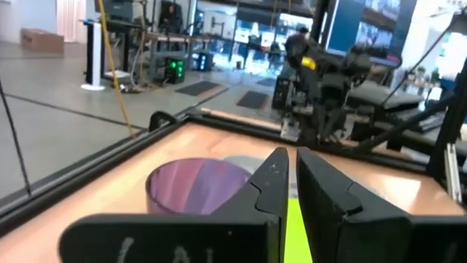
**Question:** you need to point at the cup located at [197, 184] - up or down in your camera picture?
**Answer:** down

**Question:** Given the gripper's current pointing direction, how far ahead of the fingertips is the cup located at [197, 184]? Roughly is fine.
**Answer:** 118 millimeters

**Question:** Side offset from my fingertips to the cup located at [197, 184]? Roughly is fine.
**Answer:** 75 millimeters to the left

